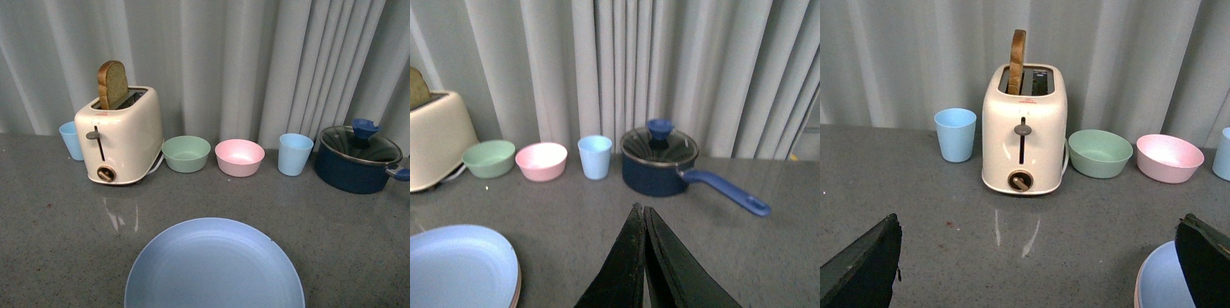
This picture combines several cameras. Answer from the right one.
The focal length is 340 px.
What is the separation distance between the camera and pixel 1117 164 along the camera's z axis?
1.974ft

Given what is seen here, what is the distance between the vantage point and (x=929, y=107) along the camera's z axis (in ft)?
2.382

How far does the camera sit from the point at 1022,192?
53.1 centimetres

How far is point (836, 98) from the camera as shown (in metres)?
0.728

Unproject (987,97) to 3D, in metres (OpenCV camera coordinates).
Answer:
(-0.056, -0.085, 0.496)

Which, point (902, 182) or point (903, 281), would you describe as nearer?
point (903, 281)

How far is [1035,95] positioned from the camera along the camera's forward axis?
53.6 cm

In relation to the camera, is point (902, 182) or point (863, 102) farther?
point (863, 102)

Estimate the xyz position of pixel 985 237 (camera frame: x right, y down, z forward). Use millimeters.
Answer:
(-57, 119, 473)

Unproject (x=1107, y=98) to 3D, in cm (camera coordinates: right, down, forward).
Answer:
(17.4, -11.6, 71.3)

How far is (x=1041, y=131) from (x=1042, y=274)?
19.3 centimetres

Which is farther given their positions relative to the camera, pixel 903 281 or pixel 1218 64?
pixel 1218 64

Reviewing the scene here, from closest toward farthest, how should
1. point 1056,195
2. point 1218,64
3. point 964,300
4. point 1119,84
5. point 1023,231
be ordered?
point 964,300, point 1023,231, point 1056,195, point 1218,64, point 1119,84

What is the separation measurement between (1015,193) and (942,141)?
0.577ft

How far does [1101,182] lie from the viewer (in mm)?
611

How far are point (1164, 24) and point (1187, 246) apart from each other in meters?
0.600

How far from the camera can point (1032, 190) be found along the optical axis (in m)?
0.532

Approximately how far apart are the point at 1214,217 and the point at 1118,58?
336 mm

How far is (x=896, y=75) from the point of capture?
0.695 m

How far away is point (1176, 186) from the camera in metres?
0.616

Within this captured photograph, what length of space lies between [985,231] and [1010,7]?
1.312ft

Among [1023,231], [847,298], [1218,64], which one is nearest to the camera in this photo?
[847,298]

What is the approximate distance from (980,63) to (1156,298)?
0.523m
